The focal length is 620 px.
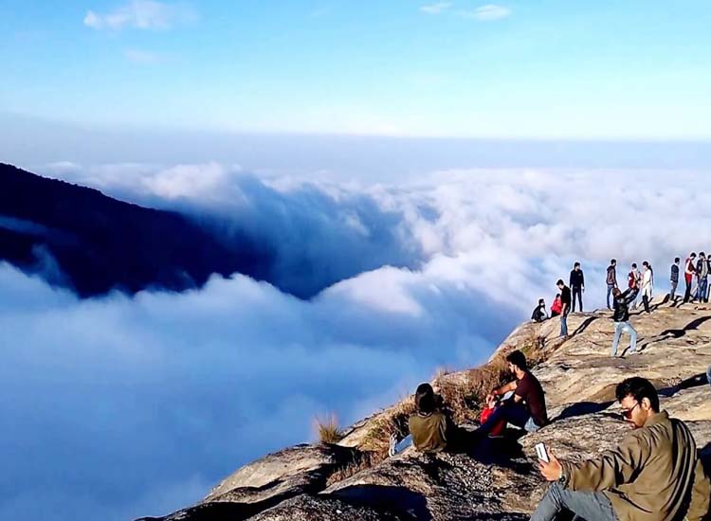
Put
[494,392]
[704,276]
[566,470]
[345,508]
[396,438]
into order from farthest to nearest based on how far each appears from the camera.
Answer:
[704,276] → [396,438] → [494,392] → [345,508] → [566,470]

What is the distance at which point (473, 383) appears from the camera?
14227 millimetres

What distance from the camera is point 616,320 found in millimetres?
15188

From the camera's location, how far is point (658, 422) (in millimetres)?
4422

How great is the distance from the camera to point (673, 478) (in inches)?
174

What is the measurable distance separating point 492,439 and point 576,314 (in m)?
13.6

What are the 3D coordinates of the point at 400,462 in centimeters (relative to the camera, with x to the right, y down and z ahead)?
(55, 249, 762)

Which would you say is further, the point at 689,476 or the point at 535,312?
the point at 535,312

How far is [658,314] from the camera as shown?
20375 millimetres

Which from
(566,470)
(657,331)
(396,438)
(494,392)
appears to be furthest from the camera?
(657,331)

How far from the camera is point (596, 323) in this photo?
1902cm

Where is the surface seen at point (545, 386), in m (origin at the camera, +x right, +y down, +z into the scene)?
(4.14, 2.76, 13.51)

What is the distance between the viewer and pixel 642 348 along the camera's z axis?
51.9ft

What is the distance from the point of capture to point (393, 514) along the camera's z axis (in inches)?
246

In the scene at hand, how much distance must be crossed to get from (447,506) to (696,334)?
1311 cm

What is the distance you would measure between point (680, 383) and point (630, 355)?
9.28 feet

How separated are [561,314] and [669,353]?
5.58 m

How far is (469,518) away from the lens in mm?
6387

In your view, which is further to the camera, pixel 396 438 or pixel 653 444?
pixel 396 438

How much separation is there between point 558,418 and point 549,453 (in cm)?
664

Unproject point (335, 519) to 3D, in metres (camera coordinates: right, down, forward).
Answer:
(-0.19, 2.47, 5.91)

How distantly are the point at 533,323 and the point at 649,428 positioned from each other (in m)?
19.6

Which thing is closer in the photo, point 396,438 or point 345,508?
point 345,508
